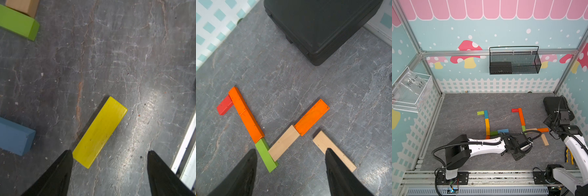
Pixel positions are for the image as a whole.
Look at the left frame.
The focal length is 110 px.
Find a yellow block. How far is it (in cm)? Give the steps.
Location: (100, 132)
Opposite edges: (79, 162), (119, 102)
Apparent size = √((119 - 79)² + (162 - 102)²) = 72 px
Real size ≈ 8.8 cm
Depth = focal length × real size / apparent size = 110 × 8.8 / 72 = 13.4 cm
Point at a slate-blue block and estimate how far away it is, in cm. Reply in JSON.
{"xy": [6, 134], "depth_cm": 13.9}
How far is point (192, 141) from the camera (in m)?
0.156
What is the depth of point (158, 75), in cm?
15.4
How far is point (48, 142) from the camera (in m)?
0.154
